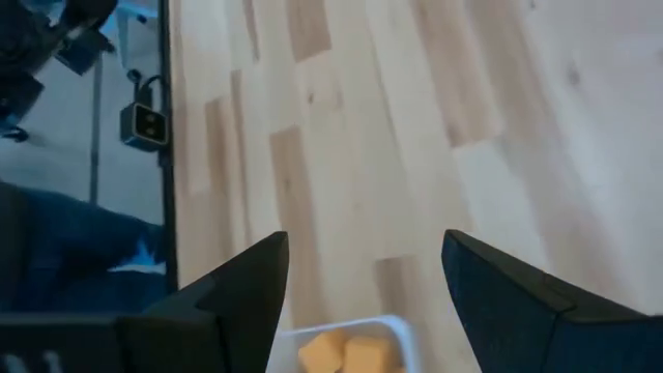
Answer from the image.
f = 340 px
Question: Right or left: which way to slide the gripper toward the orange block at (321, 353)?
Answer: left

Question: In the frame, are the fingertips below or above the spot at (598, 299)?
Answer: above

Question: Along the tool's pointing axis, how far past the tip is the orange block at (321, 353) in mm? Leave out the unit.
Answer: 103

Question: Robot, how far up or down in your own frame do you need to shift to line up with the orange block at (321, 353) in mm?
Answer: down 156

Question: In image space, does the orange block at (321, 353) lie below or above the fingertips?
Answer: below

